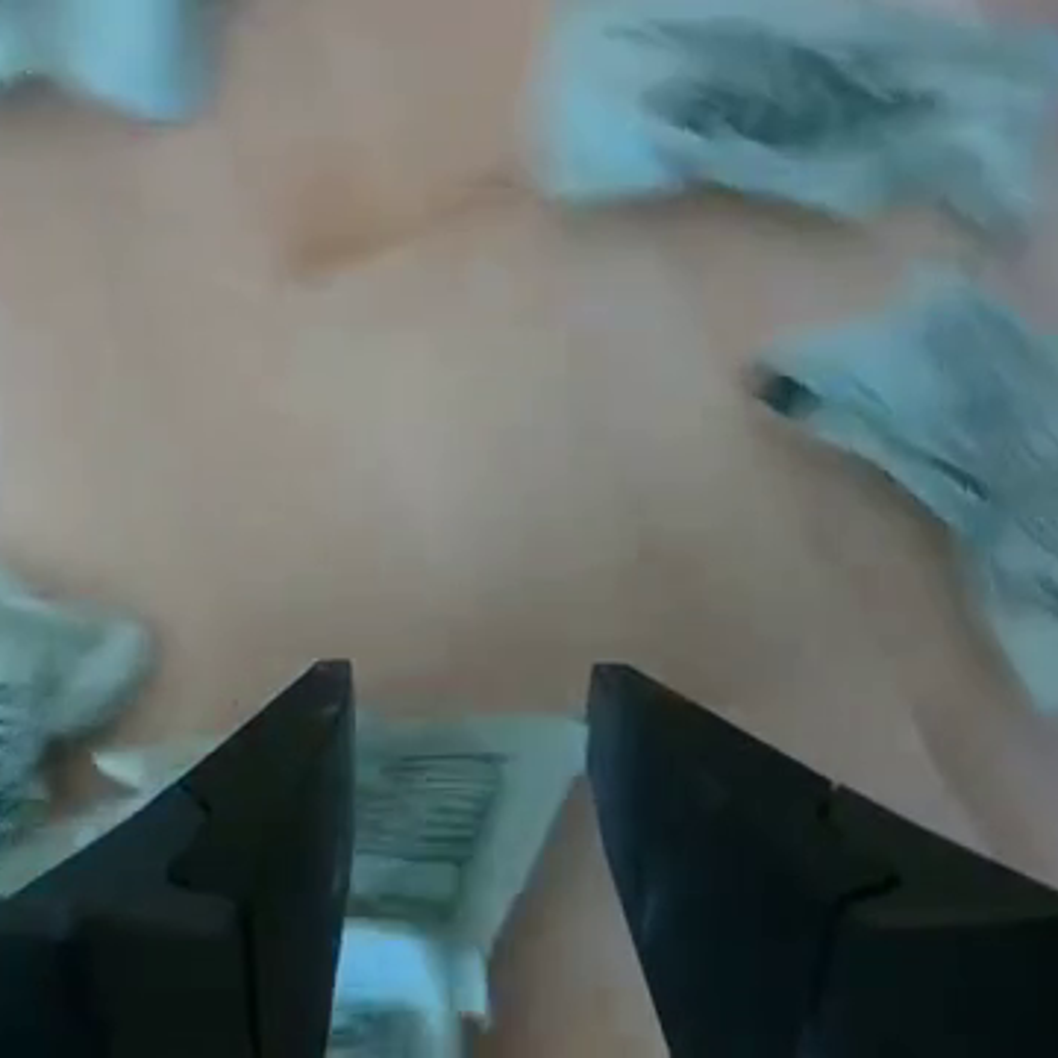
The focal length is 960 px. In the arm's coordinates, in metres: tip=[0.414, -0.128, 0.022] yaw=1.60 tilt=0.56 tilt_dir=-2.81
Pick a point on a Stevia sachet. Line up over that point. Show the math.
Stevia sachet: at (424, 824)
Going straight down, the gripper lands at: (481, 704)
Error right in the picture ≈ -0.007 m
Error up in the picture ≈ -0.014 m
Picture right, in the arm's axes = (cos(yaw), sin(yaw)) = (cos(1.60), sin(1.60)) = (-0.029, 1.000)
Picture up, in the arm's axes = (-sin(yaw), cos(yaw)) = (-1.000, -0.029)
Move = error right * picture right + error up * picture up = -0.007 * (-0.029, 1.000) + (-0.014) * (-1.000, -0.029) = (0.014, -0.007) m
Target = tip + move = (0.414, -0.128) + (0.014, -0.007) = (0.428, -0.135) m
Distance to move = sqrt(0.014^2 + (-0.007)^2) = 0.016 m
Lined up to begin with (within 0.02 m)? 0.016 < 0.02, so yes
